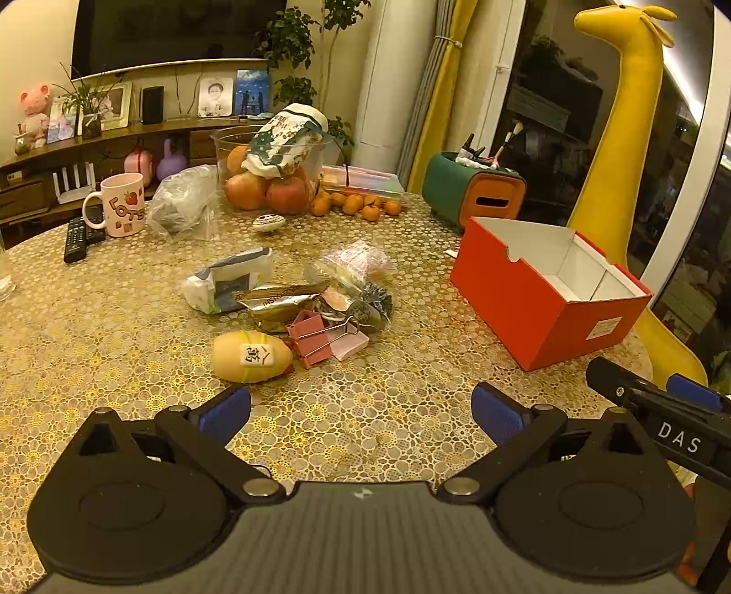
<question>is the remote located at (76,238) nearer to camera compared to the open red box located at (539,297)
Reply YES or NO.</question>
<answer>NO</answer>
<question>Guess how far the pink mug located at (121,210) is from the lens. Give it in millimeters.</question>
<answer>457 millimeters</answer>
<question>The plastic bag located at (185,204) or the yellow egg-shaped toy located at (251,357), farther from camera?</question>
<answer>The plastic bag</answer>
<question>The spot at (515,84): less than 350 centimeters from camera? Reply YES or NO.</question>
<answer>YES</answer>
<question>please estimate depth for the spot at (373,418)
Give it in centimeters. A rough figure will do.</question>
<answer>31 centimeters</answer>
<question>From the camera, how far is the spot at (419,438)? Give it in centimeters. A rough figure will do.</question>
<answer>30 centimeters</answer>
